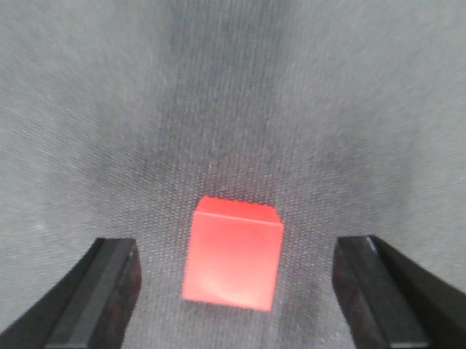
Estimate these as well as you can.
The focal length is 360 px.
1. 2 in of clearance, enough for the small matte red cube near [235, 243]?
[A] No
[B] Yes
[B] Yes
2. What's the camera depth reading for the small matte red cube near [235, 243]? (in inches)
5 in
